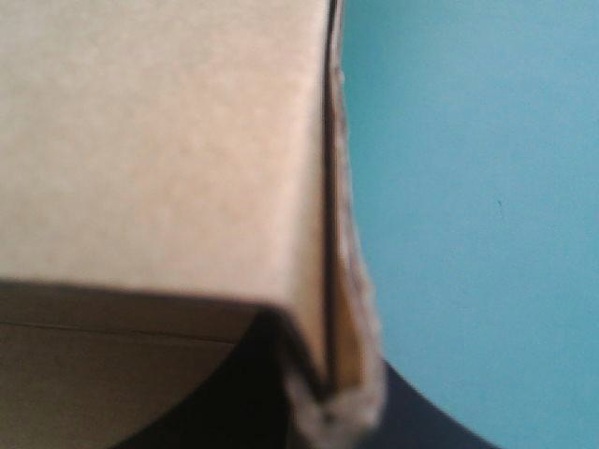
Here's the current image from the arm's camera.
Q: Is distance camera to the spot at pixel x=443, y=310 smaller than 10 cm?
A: Nope.
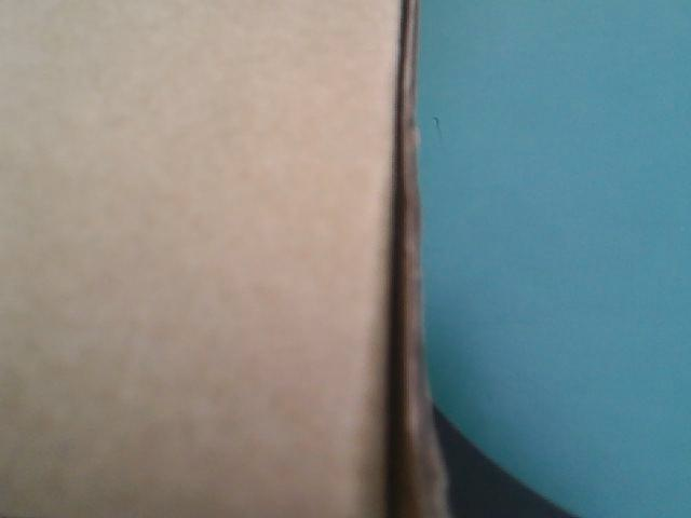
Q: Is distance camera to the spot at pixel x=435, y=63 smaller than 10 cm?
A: Nope.
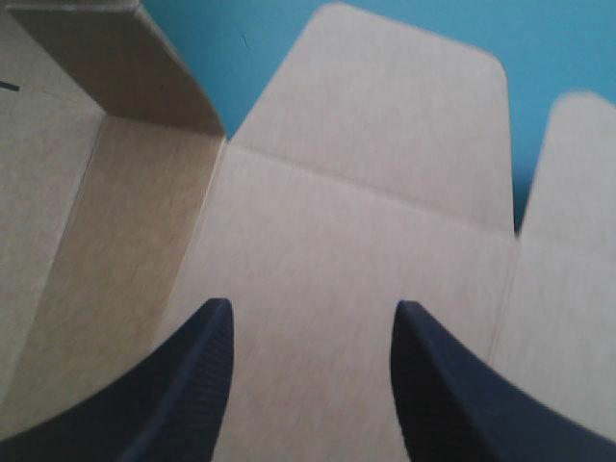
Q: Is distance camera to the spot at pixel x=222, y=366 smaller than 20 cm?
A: Yep.
